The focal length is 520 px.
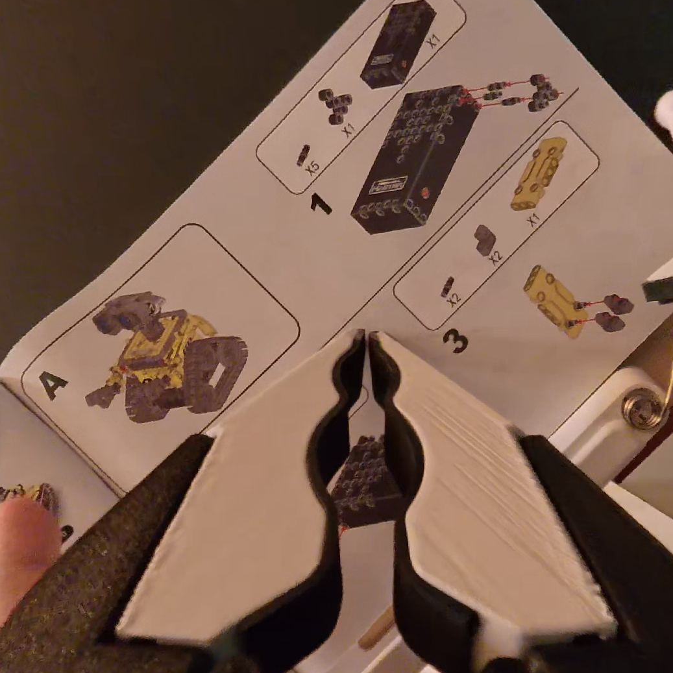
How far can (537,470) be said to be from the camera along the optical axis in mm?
84

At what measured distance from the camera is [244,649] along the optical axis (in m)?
0.061

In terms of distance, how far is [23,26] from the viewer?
0.541 feet

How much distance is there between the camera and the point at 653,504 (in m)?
0.259

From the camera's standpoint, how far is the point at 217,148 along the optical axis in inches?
6.28

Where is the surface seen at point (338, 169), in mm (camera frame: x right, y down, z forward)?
(2, -47, 157)

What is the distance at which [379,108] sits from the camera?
15.8 centimetres

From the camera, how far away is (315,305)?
0.154 metres

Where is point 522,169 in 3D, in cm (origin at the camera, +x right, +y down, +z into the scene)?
(5.5, -4.8, 15.5)

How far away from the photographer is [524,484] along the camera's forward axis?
0.081 metres

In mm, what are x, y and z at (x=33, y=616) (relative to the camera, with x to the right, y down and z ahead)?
(-38, 35, 65)

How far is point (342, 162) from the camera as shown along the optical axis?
0.157 meters
